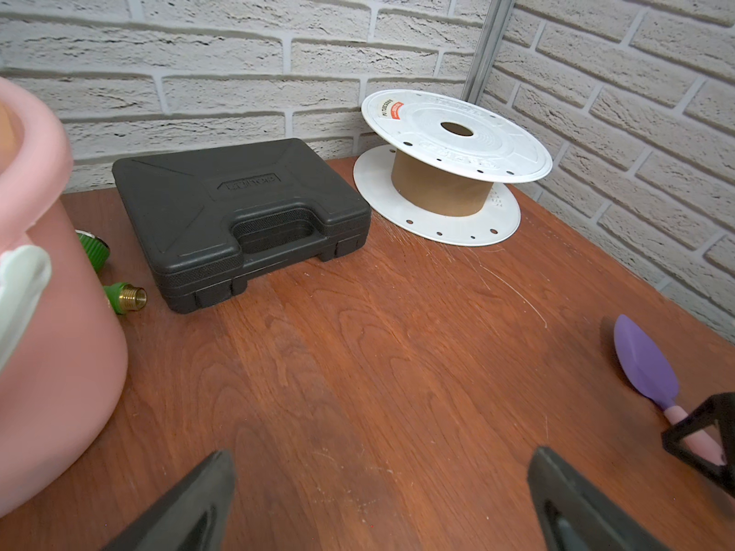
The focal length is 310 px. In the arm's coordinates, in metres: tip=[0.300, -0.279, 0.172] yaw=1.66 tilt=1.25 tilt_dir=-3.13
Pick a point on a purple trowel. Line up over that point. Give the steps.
Purple trowel: pixel (648, 370)
Spot straight below the gripper: (331, 539)
Offset right in the picture ≈ 0.352 m
Offset up in the picture ≈ 0.152 m
Picture right, in the arm's axes = (cos(yaw), sin(yaw)) = (cos(1.66), sin(1.66)) = (-0.089, 0.996)
Picture up, in the arm's axes = (-sin(yaw), cos(yaw)) = (-0.996, -0.089)
Move = offset right * picture right + offset up * picture up = 0.352 * (-0.089, 0.996) + 0.152 * (-0.996, -0.089) = (-0.183, 0.337) m
Goal = tip + move = (0.300, -0.279) + (-0.183, 0.337) = (0.117, 0.058) m
Length of the move = sqrt((-0.183)^2 + 0.337^2) = 0.383 m
Lined up before moving (within 0.02 m)? 0.383 >= 0.02, so no
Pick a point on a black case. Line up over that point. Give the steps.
Black case: pixel (234, 211)
Spot straight below the gripper: (331, 539)
Offset right in the picture ≈ -0.130 m
Offset up in the picture ≈ 0.240 m
Picture right, in the arm's axes = (cos(yaw), sin(yaw)) = (cos(1.66), sin(1.66)) = (-0.089, 0.996)
Picture up, in the arm's axes = (-sin(yaw), cos(yaw)) = (-0.996, -0.089)
Move = offset right * picture right + offset up * picture up = -0.130 * (-0.089, 0.996) + 0.240 * (-0.996, -0.089) = (-0.227, -0.151) m
Goal = tip + move = (0.300, -0.279) + (-0.227, -0.151) = (0.073, -0.430) m
Length of the move = sqrt((-0.227)^2 + (-0.151)^2) = 0.273 m
Lined up before moving (within 0.02 m)? 0.273 >= 0.02, so no
